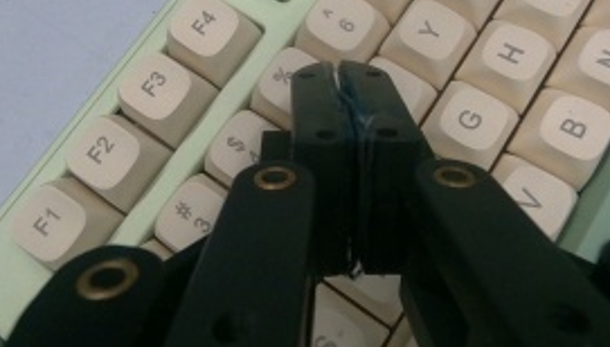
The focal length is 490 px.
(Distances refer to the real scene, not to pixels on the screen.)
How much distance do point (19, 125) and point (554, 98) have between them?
0.529 feet

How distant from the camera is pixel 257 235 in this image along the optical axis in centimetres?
6.5

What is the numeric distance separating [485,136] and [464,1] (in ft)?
0.113

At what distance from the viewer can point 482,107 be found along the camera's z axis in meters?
0.107

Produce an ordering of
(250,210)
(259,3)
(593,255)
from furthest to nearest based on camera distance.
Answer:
(259,3) > (593,255) > (250,210)

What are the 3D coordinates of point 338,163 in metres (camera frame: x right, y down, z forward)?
(0.006, -0.002, 0.080)

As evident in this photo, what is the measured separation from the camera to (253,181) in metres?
0.075

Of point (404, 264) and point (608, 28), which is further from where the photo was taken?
point (608, 28)

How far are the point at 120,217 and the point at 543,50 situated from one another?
4.12 inches

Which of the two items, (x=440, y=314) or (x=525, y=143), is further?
(x=525, y=143)

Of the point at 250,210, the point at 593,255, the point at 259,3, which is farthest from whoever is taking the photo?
the point at 259,3

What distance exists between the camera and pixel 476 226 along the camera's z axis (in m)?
0.066

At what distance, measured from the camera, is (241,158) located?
0.108 metres

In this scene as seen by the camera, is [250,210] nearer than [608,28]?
Yes

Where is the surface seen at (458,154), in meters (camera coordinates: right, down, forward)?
(0.033, -0.004, 0.105)

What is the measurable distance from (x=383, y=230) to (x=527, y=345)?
3.7 centimetres

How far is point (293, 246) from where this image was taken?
6.3 centimetres

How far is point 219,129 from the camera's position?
0.116 meters

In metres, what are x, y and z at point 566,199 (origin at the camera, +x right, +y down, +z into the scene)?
(0.054, 0.005, 0.100)

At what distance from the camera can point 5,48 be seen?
0.565ft

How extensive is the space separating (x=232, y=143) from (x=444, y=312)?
5.7 cm

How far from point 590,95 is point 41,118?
161 mm

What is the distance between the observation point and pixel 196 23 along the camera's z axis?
0.115 m
